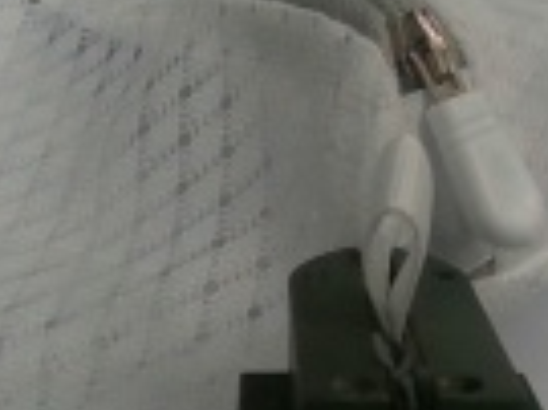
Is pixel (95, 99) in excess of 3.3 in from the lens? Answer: yes
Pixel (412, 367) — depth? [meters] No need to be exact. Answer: Roughly 0.08 m from the viewpoint.
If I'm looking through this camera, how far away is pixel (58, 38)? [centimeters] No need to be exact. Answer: Pixel (58, 38) sits about 16 cm away.
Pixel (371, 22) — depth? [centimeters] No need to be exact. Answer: Its depth is about 13 cm.
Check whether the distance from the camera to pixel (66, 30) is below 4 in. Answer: no
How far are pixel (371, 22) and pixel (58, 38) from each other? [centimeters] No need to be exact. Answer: My estimate is 6 cm.
